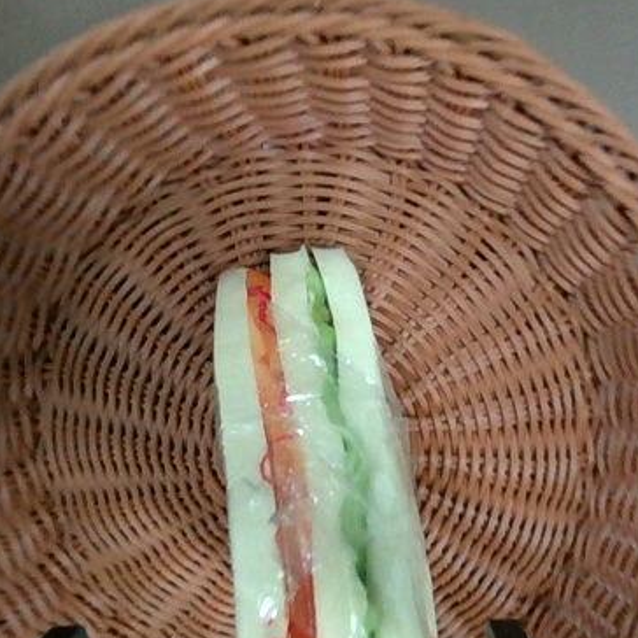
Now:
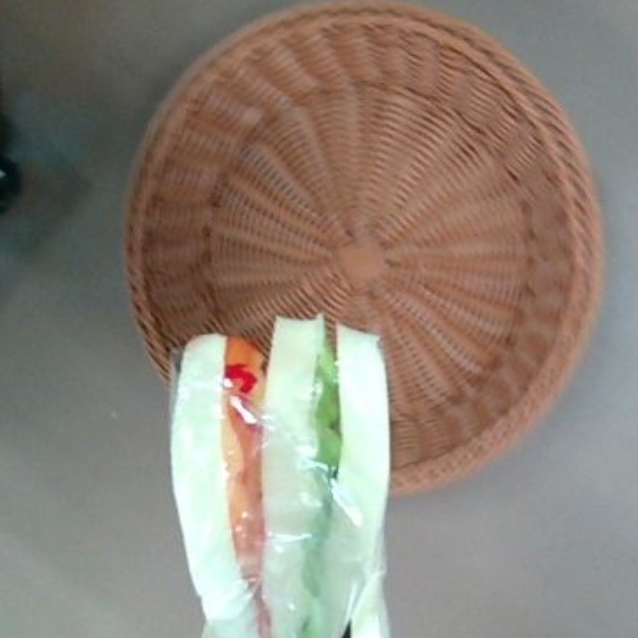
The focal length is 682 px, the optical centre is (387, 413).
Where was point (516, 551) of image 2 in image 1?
out of view
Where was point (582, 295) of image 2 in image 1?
out of view
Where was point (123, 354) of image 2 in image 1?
out of view
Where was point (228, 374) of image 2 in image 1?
moved
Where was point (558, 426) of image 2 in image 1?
out of view
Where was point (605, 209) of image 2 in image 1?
out of view
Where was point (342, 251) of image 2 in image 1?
hidden
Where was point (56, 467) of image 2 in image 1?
out of view
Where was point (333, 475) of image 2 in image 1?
moved
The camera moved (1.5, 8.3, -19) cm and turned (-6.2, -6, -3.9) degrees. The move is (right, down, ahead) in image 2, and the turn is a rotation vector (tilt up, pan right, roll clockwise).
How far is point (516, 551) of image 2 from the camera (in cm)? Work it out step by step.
In image 1: out of view, so can't triangulate
Depth ≈ 50.5 cm
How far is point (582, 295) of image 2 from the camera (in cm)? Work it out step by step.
In image 1: out of view, so can't triangulate
Depth ≈ 39.9 cm
